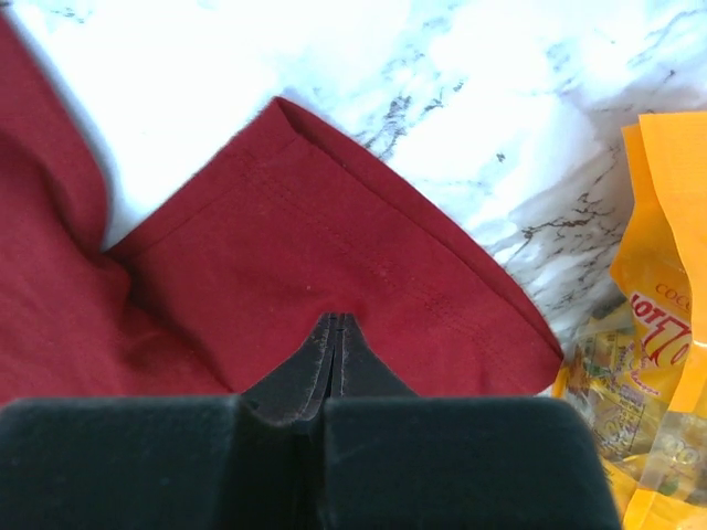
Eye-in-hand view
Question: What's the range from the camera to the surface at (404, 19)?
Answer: The depth at the surface at (404, 19) is 135 mm.

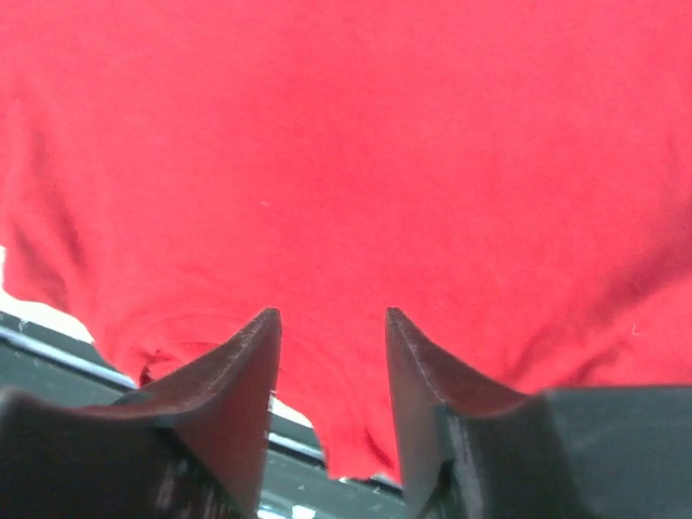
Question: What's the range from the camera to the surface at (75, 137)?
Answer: The depth at the surface at (75, 137) is 271 mm.

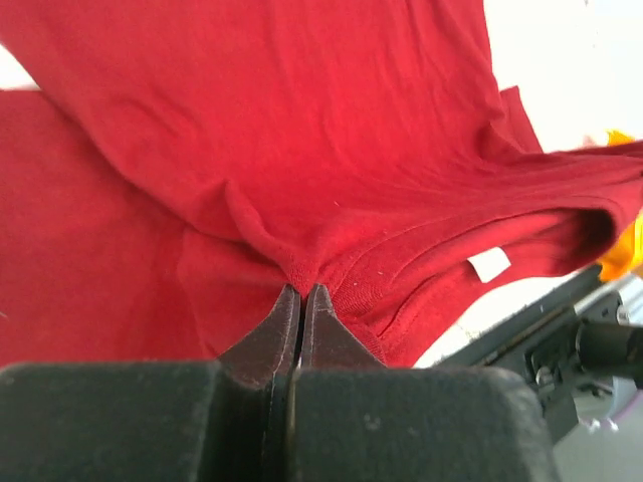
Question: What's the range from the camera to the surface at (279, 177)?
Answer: The depth at the surface at (279, 177) is 312 mm.

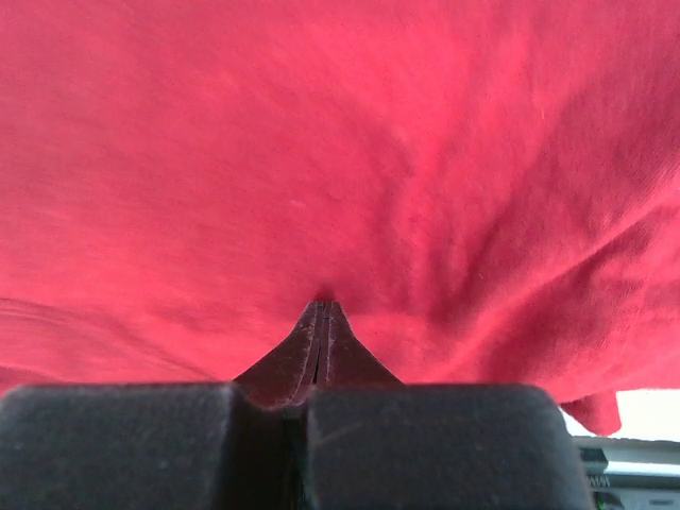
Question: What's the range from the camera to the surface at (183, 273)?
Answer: The depth at the surface at (183, 273) is 144 mm.

